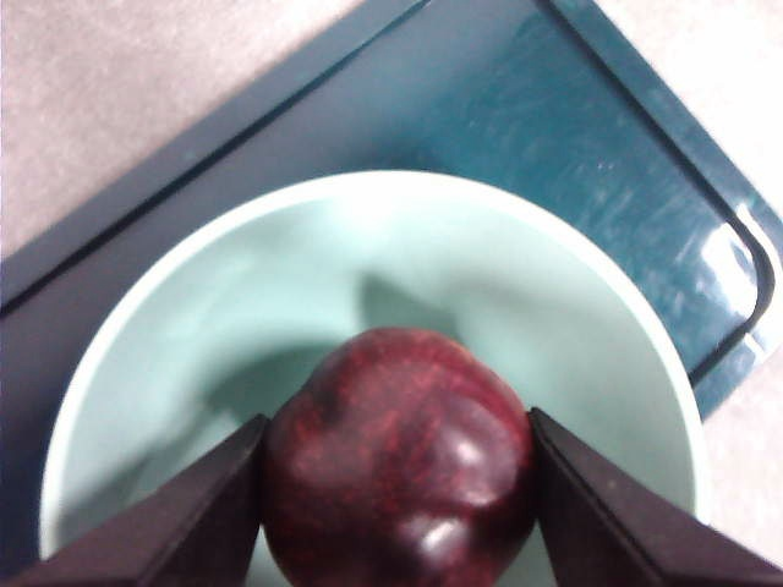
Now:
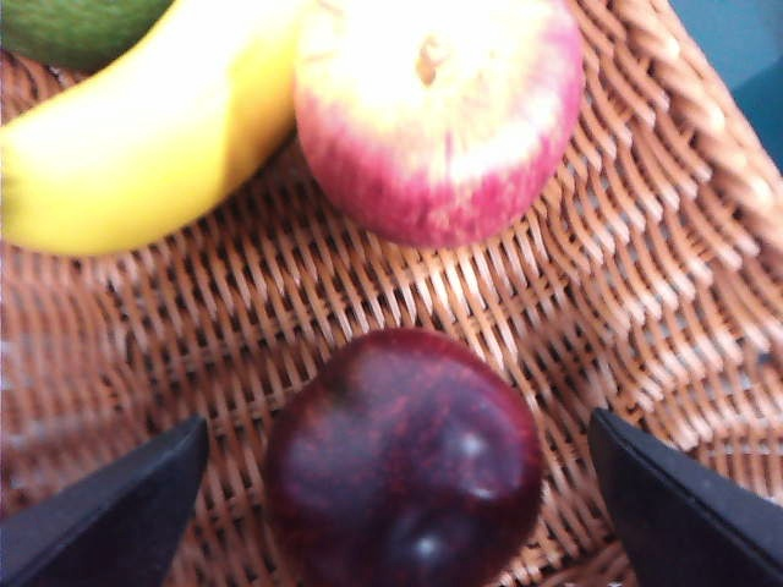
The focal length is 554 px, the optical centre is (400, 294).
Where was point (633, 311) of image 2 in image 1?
out of view
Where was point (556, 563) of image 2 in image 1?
out of view
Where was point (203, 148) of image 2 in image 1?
out of view
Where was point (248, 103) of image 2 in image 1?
out of view
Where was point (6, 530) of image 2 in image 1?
on the gripper
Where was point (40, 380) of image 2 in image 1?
out of view
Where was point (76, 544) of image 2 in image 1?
on the gripper
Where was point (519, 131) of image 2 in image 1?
out of view
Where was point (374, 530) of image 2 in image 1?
moved
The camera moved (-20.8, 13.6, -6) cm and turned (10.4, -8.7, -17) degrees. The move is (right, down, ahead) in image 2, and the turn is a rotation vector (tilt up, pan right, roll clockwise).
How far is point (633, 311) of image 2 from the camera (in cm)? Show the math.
Match in image 1: out of view, so can't triangulate
Depth ≈ 15.9 cm
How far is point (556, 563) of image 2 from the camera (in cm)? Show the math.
Match in image 1: out of view, so can't triangulate
Depth ≈ 15.5 cm
